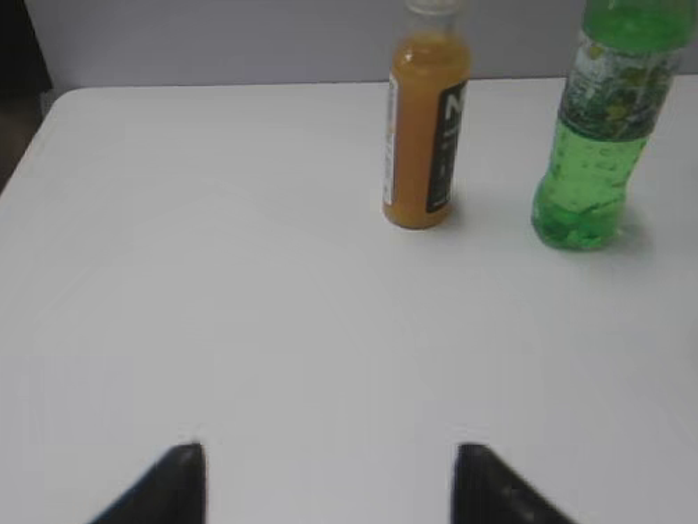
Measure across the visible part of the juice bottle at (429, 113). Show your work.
Real span ≈ 4.8 cm
Opposite edges: (388, 107), (461, 118)
Apparent span = sqrt((461 - 388)^2 + (118 - 107)^2) = 74 px
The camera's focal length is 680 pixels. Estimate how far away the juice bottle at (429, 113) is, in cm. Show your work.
Depth = focal length * real span / apparent span = 680 * 4.8 / 74 = 44.1 cm
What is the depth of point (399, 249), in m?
0.490
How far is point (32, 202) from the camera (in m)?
0.525
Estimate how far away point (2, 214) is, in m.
0.515
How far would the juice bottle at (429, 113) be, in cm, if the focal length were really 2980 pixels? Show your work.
Depth = focal length * real span / apparent span = 2980 * 4.8 / 74 = 193.3 cm
